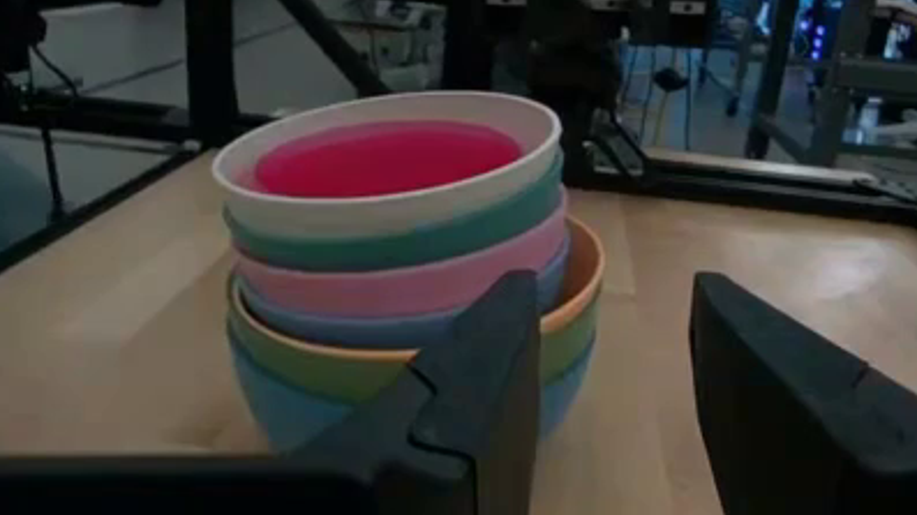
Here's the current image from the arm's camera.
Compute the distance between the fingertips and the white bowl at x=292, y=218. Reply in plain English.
The separation between the fingertips and the white bowl at x=292, y=218 measures 18.5 centimetres.
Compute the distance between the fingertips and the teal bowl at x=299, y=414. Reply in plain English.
The separation between the fingertips and the teal bowl at x=299, y=414 measures 22.1 centimetres.
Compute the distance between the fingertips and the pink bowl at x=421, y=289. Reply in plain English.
The separation between the fingertips and the pink bowl at x=421, y=289 measures 18.0 centimetres.
